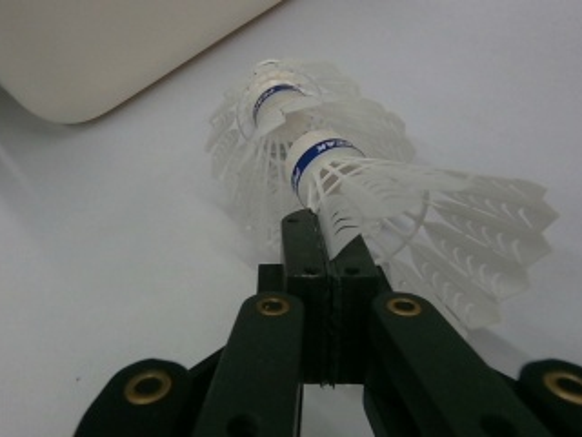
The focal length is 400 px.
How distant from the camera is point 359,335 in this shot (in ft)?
0.255

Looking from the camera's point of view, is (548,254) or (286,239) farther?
(548,254)

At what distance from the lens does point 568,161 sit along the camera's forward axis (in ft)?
0.542

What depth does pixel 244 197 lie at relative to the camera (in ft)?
0.531

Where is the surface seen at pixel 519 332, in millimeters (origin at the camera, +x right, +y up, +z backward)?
(71, -36, -124)

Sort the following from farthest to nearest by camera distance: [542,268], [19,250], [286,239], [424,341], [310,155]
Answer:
[19,250], [542,268], [310,155], [286,239], [424,341]

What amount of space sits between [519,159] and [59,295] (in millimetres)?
199

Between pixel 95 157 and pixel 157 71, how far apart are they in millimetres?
63

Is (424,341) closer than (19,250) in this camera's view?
Yes

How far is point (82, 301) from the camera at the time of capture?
153 millimetres

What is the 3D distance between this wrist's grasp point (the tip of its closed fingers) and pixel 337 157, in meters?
0.026

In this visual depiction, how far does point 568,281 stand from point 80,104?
0.233 meters

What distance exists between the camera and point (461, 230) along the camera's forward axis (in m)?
0.108

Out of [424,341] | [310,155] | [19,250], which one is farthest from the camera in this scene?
[19,250]

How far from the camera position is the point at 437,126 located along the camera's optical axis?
0.613 ft

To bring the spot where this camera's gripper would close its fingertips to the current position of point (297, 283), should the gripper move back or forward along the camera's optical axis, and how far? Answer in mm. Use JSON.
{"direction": "back", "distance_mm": 34}

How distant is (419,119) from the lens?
19.1cm

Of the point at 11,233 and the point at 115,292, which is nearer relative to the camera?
the point at 115,292

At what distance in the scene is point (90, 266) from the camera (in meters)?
0.163

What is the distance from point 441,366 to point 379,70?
19.3cm

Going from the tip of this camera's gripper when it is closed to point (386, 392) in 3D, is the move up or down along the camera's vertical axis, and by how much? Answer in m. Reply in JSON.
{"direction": "down", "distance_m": 0.021}

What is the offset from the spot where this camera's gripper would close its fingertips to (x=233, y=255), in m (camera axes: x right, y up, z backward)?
(-0.029, -0.006, -0.045)

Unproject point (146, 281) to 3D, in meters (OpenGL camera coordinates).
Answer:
(-0.058, -0.025, -0.155)

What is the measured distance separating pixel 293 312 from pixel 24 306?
0.453ft

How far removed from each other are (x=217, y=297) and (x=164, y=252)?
0.033 meters

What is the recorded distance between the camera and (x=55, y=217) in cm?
18.2

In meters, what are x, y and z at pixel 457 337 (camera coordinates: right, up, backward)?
(0.026, -0.019, -0.063)
